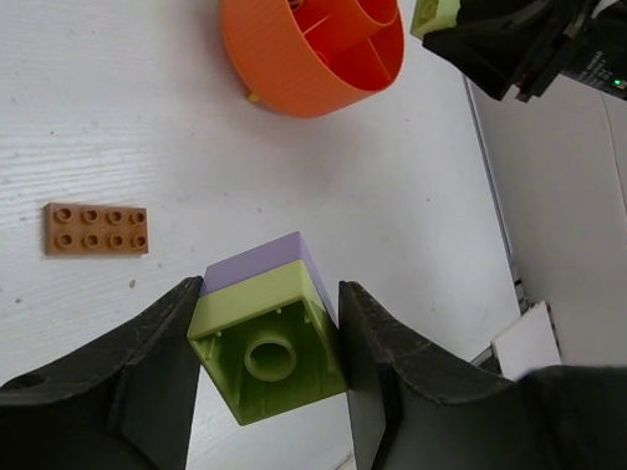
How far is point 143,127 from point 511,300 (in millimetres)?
585

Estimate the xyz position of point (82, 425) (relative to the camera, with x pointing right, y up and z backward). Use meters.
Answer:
(-0.029, -0.024, -0.059)

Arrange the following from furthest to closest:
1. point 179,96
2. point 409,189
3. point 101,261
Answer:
point 409,189 > point 179,96 > point 101,261

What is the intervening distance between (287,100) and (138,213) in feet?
0.508

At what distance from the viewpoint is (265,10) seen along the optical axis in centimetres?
34.8

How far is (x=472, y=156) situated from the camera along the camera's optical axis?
2.317 ft

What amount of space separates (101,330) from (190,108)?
0.595 ft

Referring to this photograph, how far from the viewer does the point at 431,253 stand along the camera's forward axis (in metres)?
0.588

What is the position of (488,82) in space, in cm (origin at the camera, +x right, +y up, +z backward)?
(13.9, 12.1, -39.3)

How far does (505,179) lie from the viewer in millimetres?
793

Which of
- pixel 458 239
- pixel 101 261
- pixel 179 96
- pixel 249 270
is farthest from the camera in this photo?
pixel 458 239

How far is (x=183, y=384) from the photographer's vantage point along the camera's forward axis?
11.3cm

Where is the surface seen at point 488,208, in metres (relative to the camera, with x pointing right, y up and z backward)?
(0.252, 0.039, -0.715)

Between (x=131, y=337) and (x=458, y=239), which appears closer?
(x=131, y=337)

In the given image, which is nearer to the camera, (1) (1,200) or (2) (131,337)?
(2) (131,337)

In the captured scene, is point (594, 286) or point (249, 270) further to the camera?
point (594, 286)

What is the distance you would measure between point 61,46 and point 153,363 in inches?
11.97

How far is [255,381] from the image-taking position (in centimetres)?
13.8

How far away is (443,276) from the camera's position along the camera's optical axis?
0.601 m

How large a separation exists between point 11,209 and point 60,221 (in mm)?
28

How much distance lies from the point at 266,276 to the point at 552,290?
0.762 metres

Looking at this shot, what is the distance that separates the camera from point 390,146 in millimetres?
564

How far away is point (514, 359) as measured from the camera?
687 millimetres
